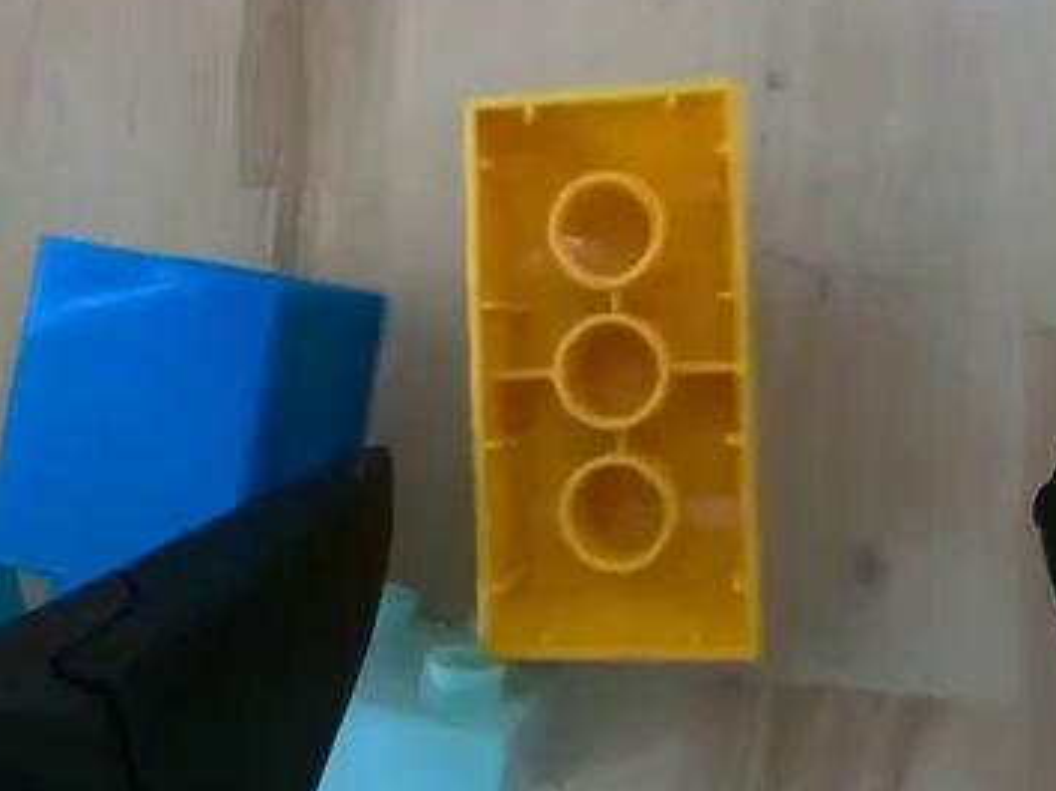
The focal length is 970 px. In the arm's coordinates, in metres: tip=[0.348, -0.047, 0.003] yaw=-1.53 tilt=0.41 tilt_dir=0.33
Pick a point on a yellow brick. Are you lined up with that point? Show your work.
Yellow brick: pixel (613, 380)
Where the gripper would land: (715, 481)
Gap right in the picture ≈ -0.012 m
Gap up in the picture ≈ 0.011 m
Picture right, in the arm's axes = (cos(yaw), sin(yaw)) = (cos(-1.53), sin(-1.53)) = (0.041, -0.999)
Picture up, in the arm's axes = (-sin(yaw), cos(yaw)) = (0.999, 0.041)
Move = gap right × picture right + gap up × picture up = -0.012 × (0.041, -0.999) + 0.011 × (0.999, 0.041) = (0.010, 0.012) m
New position = tip + move = (0.348, -0.047) + (0.010, 0.012) = (0.358, -0.035) m
Distance to move = √(0.010² + 0.012²) = 0.016 m
Lined up (within 0.02 m)? 0.016 < 0.02, so yes
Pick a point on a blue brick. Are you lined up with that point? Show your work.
Blue brick: pixel (171, 410)
Where the gripper would land: (715, 481)
Gap right in the picture ≈ -0.060 m
Gap up in the picture ≈ 0.008 m
Picture right, in the arm's axes = (cos(yaw), sin(yaw)) = (cos(-1.53), sin(-1.53)) = (0.041, -0.999)
Picture up, in the arm's axes = (-sin(yaw), cos(yaw)) = (0.999, 0.041)
Move = gap right × picture right + gap up × picture up = -0.060 × (0.041, -0.999) + 0.008 × (0.999, 0.041) = (0.006, 0.060) m
New position = tip + move = (0.348, -0.047) + (0.006, 0.060) = (0.354, 0.013) m
Distance to move = √(0.006² + 0.060²) = 0.060 m
Lined up (within 0.02 m)? 0.060 ≥ 0.02, so no
